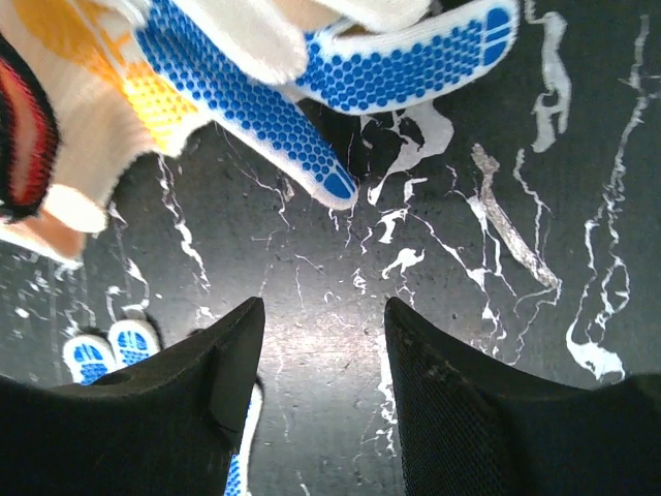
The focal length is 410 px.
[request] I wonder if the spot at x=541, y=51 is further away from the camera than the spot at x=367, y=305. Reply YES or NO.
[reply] NO.
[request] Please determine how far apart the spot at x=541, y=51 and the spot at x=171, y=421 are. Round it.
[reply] About 7 inches.
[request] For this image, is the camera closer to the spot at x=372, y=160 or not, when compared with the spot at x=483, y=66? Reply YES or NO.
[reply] NO.
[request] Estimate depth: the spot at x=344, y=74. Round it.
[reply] About 6 inches.
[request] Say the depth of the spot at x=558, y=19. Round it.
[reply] About 6 inches.
